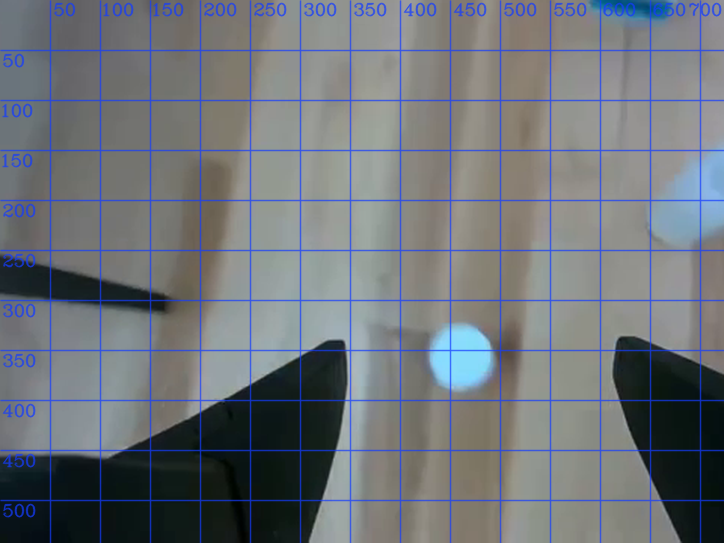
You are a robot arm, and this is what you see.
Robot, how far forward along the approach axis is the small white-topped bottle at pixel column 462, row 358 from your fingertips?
About 8.1 cm.
